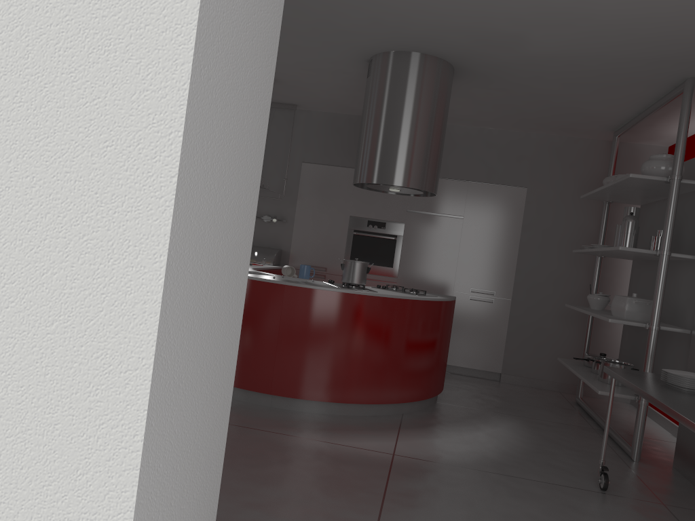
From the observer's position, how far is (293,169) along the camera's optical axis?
6.58 m

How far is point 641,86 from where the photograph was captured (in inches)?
170

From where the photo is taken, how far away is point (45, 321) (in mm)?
690

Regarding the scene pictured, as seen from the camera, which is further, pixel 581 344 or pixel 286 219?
pixel 286 219

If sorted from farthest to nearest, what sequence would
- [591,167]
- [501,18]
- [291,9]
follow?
[591,167]
[291,9]
[501,18]

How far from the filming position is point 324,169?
6.53 m

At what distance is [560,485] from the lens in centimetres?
340

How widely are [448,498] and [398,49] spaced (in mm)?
2950

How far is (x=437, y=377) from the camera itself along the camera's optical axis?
4.75 meters

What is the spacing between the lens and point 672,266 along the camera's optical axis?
470 cm

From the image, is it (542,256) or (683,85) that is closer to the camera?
(683,85)

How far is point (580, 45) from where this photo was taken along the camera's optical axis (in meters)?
3.72

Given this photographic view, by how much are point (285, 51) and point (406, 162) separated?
134 cm

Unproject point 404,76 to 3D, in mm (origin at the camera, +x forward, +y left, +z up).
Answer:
(4254, -401, 1297)

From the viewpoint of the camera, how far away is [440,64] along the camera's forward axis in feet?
14.1

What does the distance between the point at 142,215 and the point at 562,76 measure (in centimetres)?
428

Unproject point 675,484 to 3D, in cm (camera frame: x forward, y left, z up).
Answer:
(370, -202, -137)

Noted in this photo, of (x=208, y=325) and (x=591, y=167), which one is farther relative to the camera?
(x=591, y=167)

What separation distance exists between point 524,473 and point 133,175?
339 centimetres

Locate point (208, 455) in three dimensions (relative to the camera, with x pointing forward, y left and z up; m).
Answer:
(0.89, 0.21, -0.29)

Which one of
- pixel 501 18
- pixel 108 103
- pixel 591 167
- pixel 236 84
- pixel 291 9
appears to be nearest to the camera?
pixel 108 103

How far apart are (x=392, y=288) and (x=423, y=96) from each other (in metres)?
1.51

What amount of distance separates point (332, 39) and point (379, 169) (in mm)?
964
